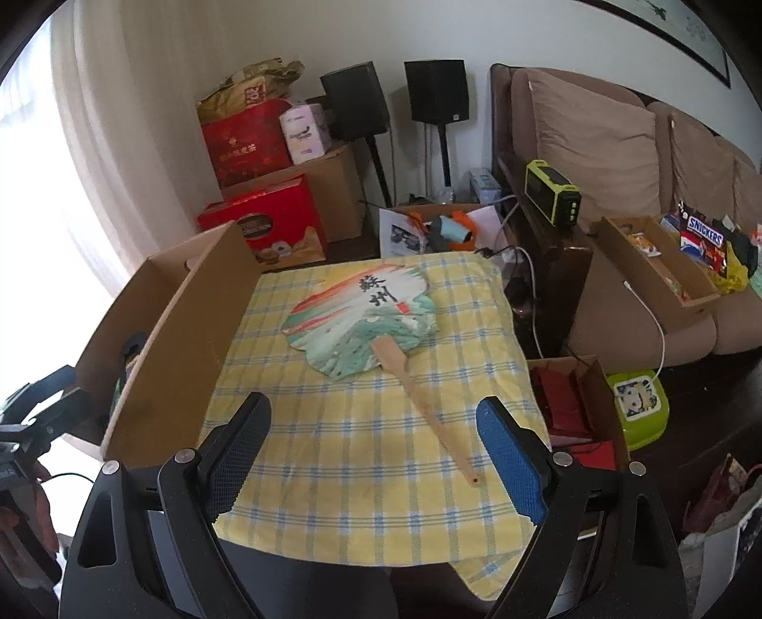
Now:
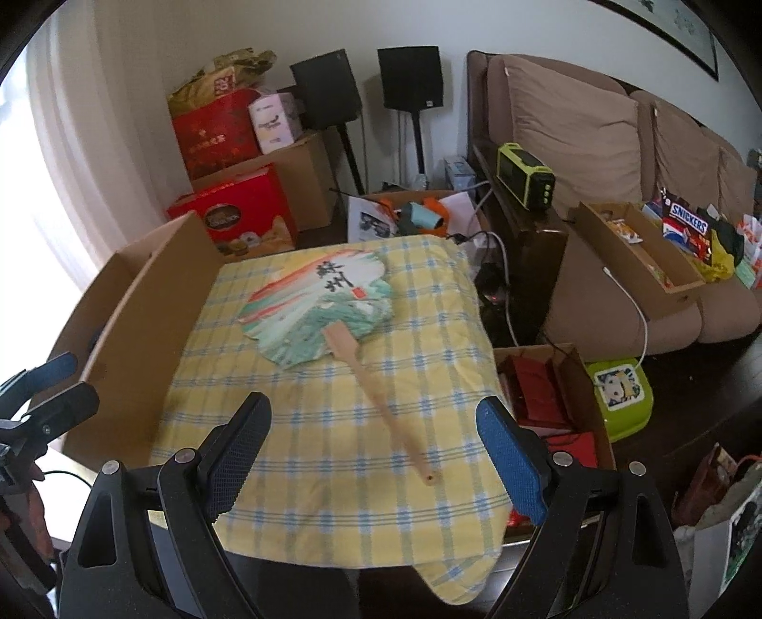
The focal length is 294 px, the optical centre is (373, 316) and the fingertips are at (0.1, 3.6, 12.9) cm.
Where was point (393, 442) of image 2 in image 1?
[441, 448]
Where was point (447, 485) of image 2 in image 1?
[491, 487]
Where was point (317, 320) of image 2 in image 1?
[365, 333]
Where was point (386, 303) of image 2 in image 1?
[431, 318]
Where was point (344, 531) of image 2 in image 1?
[396, 531]
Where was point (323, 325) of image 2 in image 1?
[370, 339]
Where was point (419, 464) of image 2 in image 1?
[465, 468]
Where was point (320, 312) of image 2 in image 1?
[367, 325]
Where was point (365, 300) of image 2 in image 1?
[410, 315]
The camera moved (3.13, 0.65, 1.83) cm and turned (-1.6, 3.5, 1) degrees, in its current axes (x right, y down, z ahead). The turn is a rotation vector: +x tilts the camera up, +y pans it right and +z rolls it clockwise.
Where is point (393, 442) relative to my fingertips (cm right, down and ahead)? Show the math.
In image 1: (441, 448)
Lens distortion: too large to triangulate
Depth by eye ≈ 22.5 cm
Right of the camera ≈ 1.7 cm
Down from the camera ≈ 10.4 cm
Offset = (right, down, depth) − fingertips = (1.7, 10.4, 22.5) − (0.1, 3.6, 12.9) = (1.6, 6.8, 9.6) cm
Between the fingers? no
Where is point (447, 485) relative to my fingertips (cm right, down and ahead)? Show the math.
In image 1: (491, 487)
Lens distortion: too large to triangulate
Depth by eye ≈ 19.3 cm
Right of the camera ≈ 5.7 cm
Down from the camera ≈ 13.0 cm
Offset = (right, down, depth) − fingertips = (5.7, 13.0, 19.3) − (0.1, 3.6, 12.9) = (5.6, 9.4, 6.4) cm
Between the fingers? no
